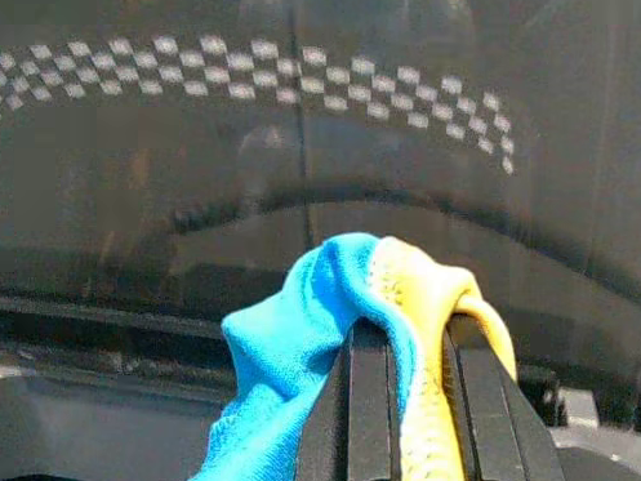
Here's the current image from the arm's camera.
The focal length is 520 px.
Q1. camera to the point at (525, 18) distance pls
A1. ~9.2 inches

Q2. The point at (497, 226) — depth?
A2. ~10.2 inches

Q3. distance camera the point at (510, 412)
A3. ~2.9 inches

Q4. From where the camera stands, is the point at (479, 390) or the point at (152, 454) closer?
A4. the point at (479, 390)

